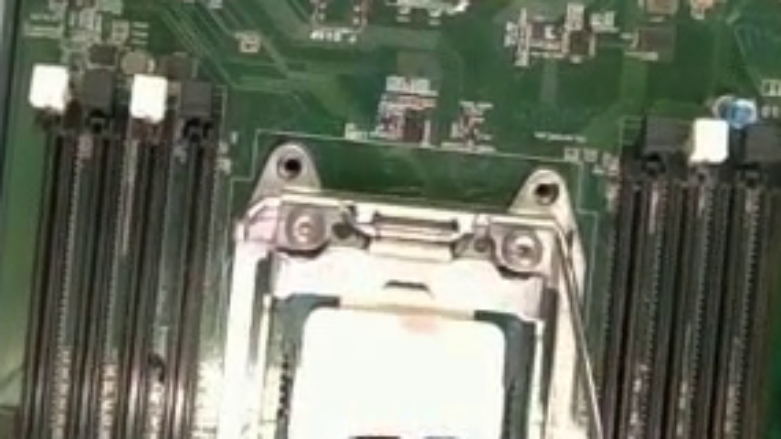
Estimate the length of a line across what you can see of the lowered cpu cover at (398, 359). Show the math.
Actual span ~ 7.5 cm
Opposite edges: (226, 359), (574, 359)
Apparent span = 574 - 226 = 348 px
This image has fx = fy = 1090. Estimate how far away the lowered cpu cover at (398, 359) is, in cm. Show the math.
Distance from the camera = focal length * actual span / apparent span = 1090 * 7.5 / 348 = 23.5 cm
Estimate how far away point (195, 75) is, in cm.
23.8
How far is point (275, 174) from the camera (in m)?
0.24
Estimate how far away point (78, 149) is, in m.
0.24
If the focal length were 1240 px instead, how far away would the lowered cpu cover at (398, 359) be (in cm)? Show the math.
Distance from the camera = focal length * actual span / apparent span = 1240 * 7.5 / 348 = 26.7 cm
